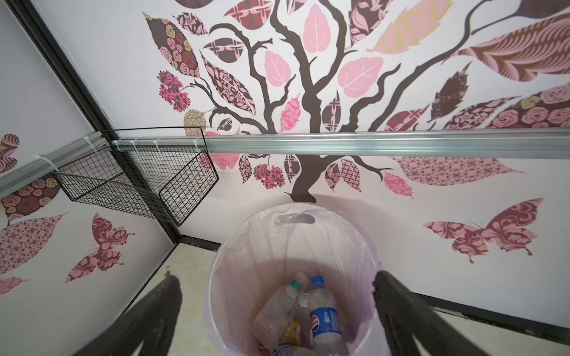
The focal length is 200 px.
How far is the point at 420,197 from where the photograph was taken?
0.41m

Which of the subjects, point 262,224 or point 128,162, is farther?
point 128,162

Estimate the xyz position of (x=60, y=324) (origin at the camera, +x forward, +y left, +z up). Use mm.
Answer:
(531, 575, -389)

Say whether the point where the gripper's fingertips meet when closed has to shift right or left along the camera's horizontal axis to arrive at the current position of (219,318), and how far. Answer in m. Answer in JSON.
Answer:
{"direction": "left", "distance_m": 0.079}

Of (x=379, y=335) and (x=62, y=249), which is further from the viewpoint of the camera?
(x=62, y=249)

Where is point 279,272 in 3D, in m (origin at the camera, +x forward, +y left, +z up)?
(0.512, -0.007, -0.248)

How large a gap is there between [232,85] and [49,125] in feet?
1.58

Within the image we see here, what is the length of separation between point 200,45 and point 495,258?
0.72 metres

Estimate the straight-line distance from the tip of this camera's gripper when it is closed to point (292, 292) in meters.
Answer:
0.47

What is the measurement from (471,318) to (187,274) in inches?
30.84

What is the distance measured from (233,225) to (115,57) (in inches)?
20.69

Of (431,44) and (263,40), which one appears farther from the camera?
(263,40)

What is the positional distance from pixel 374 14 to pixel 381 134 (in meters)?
0.16

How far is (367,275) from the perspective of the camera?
0.30 meters

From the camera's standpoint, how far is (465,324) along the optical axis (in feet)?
1.48

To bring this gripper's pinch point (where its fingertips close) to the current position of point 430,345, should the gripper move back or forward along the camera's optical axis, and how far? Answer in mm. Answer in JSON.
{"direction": "back", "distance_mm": 32}

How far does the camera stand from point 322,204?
50.6 cm

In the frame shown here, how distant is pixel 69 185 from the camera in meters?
0.52

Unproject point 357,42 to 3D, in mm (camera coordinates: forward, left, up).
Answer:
(291, -118, 172)

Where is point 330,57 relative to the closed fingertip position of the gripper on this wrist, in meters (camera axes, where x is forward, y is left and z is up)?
(0.219, -0.085, 0.215)

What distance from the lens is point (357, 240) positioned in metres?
0.34

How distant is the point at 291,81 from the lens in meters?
0.35

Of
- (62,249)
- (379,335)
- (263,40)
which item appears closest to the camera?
(379,335)

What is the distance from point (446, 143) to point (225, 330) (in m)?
0.40

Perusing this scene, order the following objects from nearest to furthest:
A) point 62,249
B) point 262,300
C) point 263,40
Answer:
point 263,40
point 262,300
point 62,249

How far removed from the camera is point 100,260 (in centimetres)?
61.0

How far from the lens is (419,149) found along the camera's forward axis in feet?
1.01
